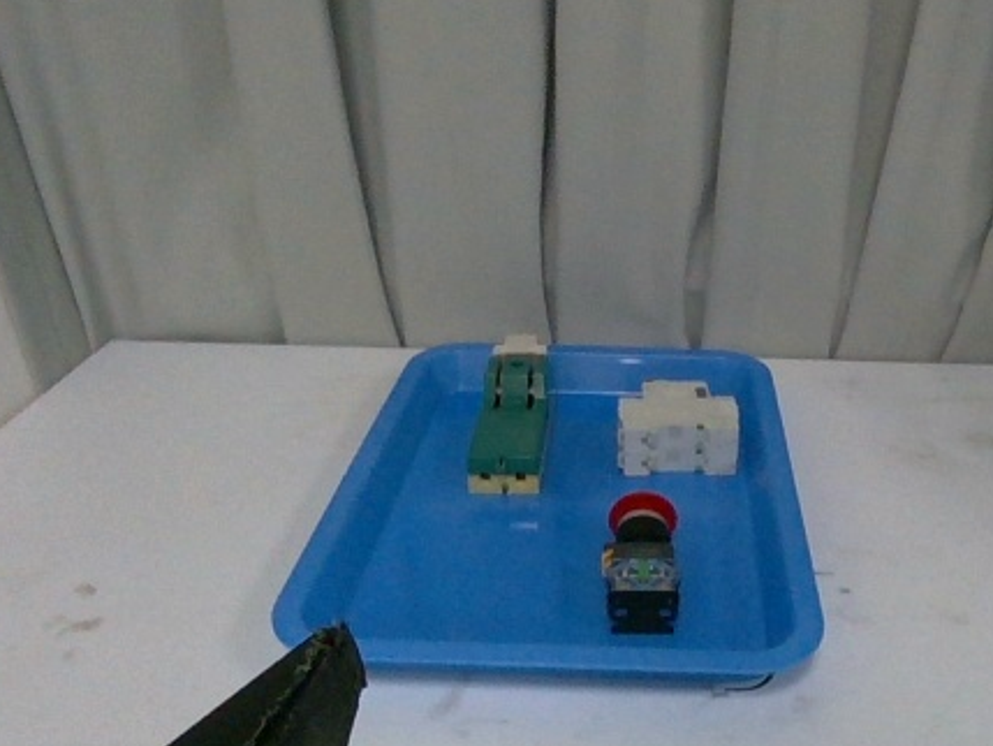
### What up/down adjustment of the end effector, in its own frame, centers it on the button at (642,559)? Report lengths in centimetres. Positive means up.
-21.8

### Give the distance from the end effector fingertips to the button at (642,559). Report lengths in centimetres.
37.2

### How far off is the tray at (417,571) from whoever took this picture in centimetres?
50.9

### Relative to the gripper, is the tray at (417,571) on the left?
yes

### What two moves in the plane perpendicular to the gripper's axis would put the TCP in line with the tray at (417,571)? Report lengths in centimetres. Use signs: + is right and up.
[-12.8, -24.6]

